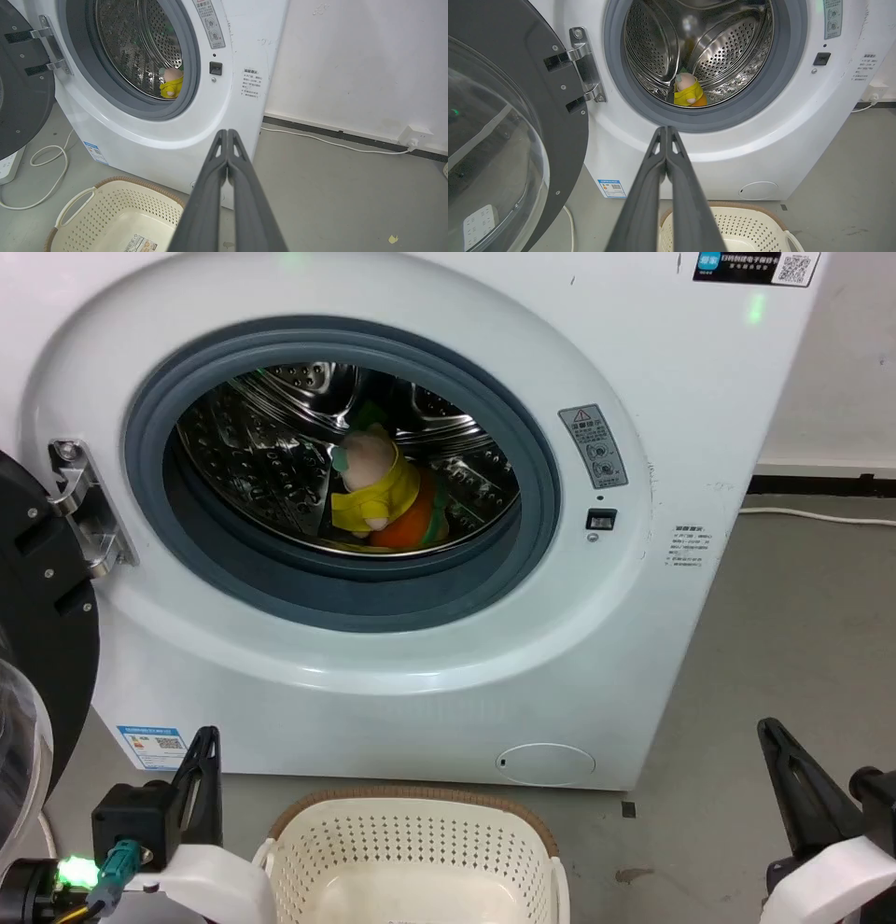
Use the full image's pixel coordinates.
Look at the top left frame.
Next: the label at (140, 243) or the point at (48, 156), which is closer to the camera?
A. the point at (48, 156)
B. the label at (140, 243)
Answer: B
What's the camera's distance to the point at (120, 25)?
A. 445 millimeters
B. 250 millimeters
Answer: A
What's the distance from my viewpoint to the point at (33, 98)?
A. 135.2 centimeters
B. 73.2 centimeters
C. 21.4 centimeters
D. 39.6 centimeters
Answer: D
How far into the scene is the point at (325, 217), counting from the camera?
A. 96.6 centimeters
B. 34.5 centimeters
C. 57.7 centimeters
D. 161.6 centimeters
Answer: C
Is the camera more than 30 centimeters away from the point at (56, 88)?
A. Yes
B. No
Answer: A
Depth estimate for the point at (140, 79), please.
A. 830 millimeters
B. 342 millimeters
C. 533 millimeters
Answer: C
